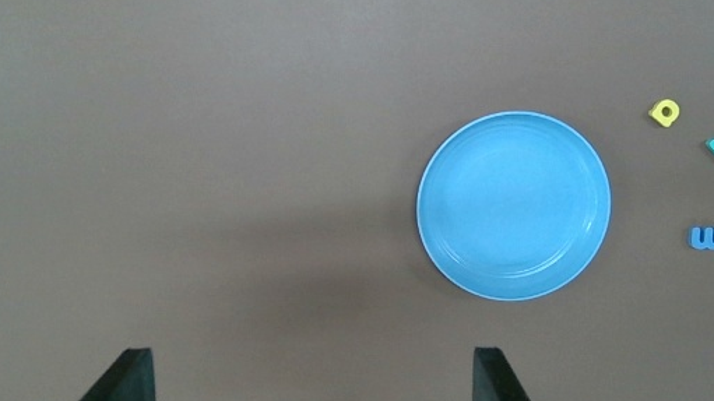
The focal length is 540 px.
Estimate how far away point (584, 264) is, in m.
0.554
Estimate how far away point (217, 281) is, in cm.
58.5
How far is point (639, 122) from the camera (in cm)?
56.1
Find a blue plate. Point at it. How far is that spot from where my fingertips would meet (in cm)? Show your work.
Where the fingertips would meet: pixel (315, 360), depth ≈ 16.4 cm
Blue plate: pixel (514, 199), depth ≈ 56.8 cm
Ahead = object depth - fingertip depth = 56.8 - 16.4 = 40.4 cm
Right of the fingertips ≈ 18.4 cm
Down from the fingertips ≈ -1.7 cm
Distance = √(ahead² + right² + down²) = √(40.4² + 18.4² + (-1.7)²) = 44.4 cm
